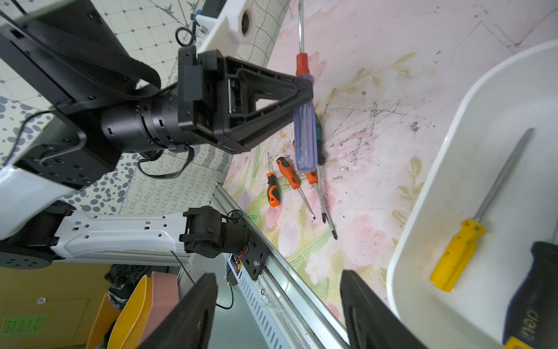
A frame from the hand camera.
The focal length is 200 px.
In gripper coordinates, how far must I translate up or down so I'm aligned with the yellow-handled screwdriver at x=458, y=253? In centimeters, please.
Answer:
6.2 cm down
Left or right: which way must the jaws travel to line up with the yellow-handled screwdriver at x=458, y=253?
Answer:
right
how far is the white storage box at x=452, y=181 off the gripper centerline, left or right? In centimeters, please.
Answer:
17.3 cm right
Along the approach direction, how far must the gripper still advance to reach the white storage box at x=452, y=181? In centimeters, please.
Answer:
10.7 cm
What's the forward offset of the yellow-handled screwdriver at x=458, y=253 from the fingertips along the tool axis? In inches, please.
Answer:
2.9 in
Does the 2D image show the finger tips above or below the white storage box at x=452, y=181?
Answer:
below
